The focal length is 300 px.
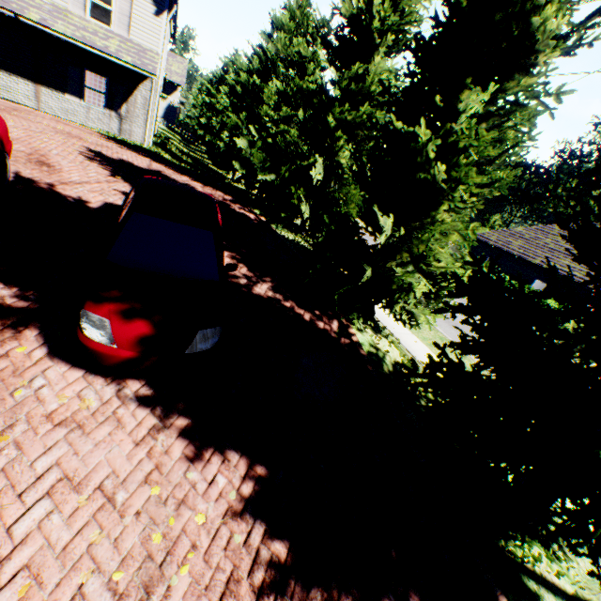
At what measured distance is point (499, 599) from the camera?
149 inches

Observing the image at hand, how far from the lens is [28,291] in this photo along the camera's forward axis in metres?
4.55

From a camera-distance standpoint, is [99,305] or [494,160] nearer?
[99,305]

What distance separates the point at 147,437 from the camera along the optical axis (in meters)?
3.68

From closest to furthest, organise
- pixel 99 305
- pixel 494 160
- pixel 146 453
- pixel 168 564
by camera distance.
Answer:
pixel 168 564 → pixel 146 453 → pixel 99 305 → pixel 494 160

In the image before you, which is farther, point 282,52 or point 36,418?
point 282,52

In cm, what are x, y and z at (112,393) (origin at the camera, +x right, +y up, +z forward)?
(-245, -122, 391)

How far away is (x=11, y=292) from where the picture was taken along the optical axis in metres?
4.41

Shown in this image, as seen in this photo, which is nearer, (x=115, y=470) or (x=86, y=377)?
(x=115, y=470)

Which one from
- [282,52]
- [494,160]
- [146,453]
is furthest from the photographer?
[282,52]

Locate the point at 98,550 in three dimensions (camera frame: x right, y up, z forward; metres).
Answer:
(-1.86, -2.30, 2.76)

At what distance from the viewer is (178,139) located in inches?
1630

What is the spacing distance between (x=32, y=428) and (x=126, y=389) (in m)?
0.98

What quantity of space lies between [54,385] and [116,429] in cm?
97

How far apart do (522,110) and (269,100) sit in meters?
16.4

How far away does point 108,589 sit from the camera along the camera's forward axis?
2.61 metres

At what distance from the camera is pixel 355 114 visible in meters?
9.97

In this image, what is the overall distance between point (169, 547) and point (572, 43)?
35.3ft

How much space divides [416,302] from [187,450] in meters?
5.84

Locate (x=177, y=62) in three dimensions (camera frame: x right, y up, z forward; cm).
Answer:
(-2172, 4186, 5284)

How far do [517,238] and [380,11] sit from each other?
910 inches

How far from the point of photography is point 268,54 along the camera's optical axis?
60.8 ft

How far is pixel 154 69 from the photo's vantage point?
14672 millimetres
